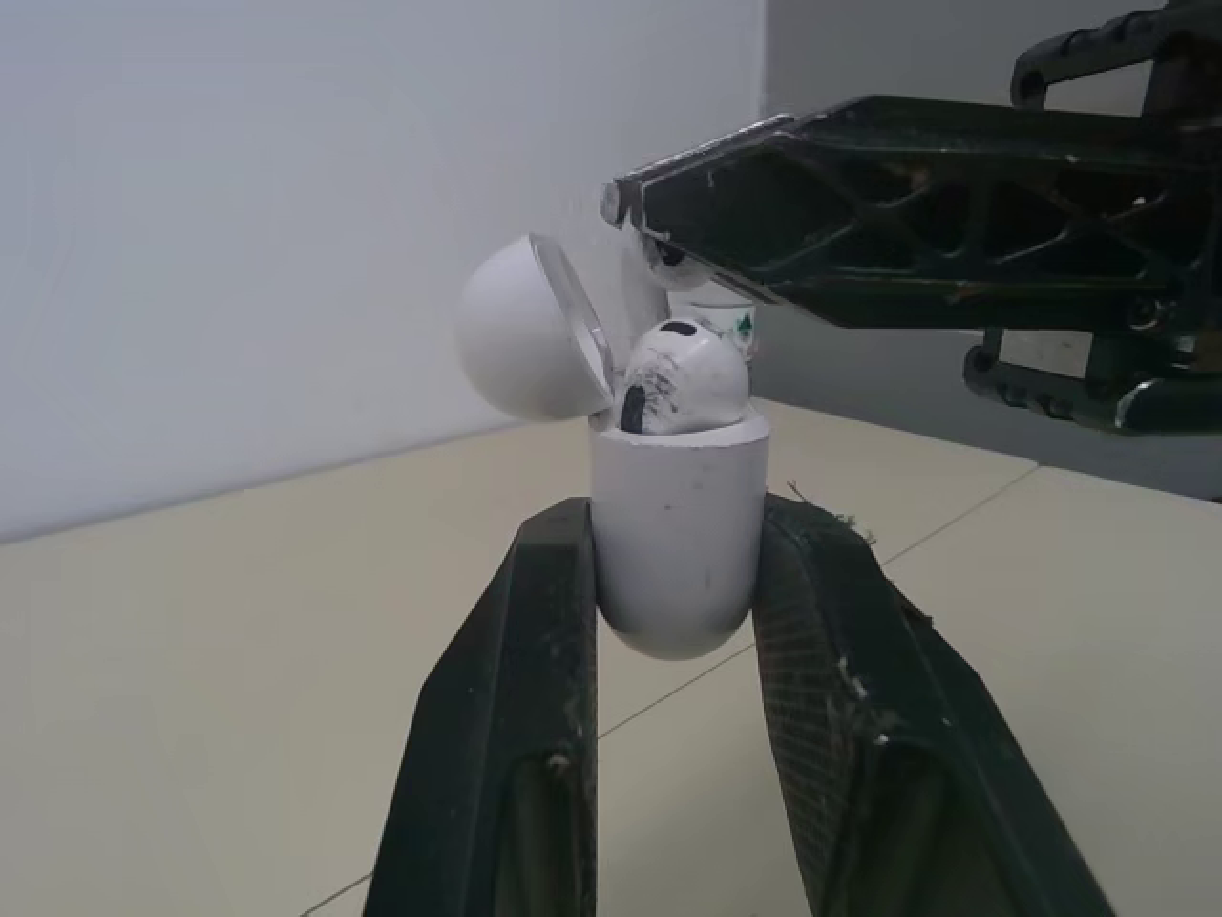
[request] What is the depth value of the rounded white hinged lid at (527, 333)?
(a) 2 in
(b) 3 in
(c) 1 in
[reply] b
